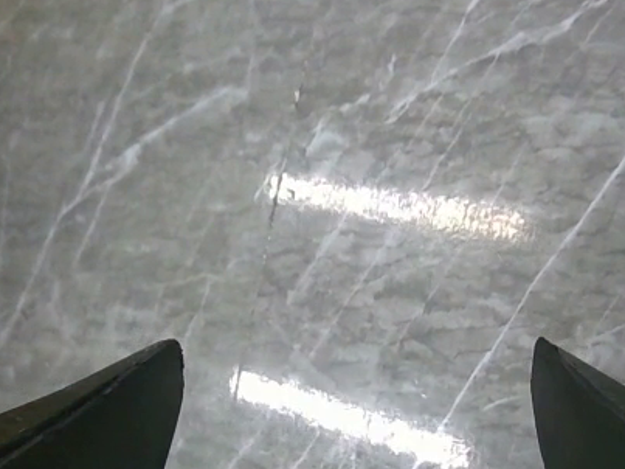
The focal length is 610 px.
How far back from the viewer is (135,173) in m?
0.40

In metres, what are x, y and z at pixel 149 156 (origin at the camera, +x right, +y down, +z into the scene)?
(-0.101, -0.048, 0.398)

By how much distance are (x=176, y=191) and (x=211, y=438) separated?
5.85 inches

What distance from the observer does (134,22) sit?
418mm

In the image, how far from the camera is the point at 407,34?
325 mm

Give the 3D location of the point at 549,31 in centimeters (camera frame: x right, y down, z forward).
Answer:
(11.4, -9.8, 29.0)

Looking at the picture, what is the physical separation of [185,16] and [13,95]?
15.4 centimetres

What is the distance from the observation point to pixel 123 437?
117mm

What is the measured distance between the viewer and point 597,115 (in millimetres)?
274

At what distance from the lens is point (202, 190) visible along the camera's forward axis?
1.231 feet

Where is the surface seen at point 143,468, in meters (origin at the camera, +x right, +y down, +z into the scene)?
(-0.035, 0.048, 0.127)

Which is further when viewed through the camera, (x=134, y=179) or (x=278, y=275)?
(x=134, y=179)

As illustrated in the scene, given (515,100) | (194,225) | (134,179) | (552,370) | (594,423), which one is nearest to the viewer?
(594,423)

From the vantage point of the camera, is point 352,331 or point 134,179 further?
point 134,179

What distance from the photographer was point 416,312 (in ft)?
0.99

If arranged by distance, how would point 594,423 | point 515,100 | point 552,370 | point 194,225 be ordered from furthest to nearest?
1. point 194,225
2. point 515,100
3. point 552,370
4. point 594,423

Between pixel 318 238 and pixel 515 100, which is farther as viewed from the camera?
pixel 318 238

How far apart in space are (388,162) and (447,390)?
0.12 m

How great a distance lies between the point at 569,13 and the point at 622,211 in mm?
99

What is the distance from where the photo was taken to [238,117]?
369mm

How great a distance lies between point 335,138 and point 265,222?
6.1cm

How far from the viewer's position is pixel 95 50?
0.43m

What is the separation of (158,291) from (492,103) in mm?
223
